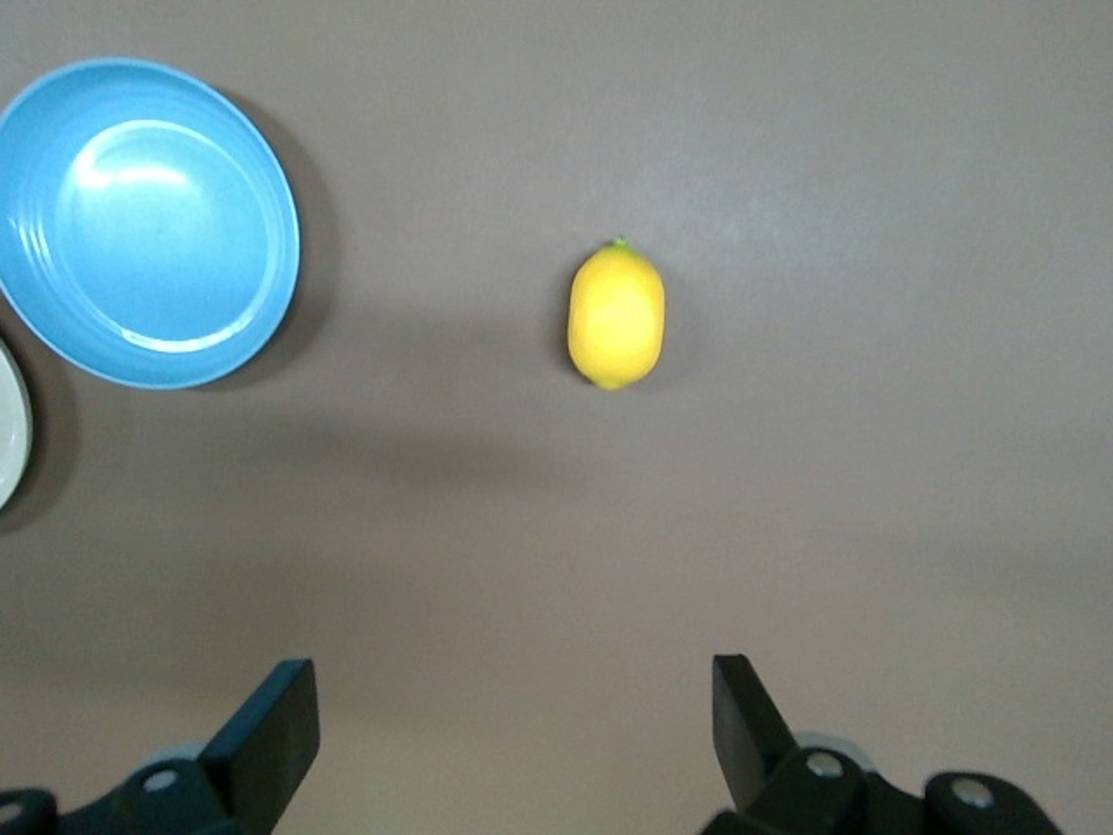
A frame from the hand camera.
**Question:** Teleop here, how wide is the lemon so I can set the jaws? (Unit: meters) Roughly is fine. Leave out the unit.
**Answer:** 0.06

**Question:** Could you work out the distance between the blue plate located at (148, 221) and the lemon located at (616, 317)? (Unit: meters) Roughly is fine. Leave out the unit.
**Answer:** 0.31

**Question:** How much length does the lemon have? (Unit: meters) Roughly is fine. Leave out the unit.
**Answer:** 0.09

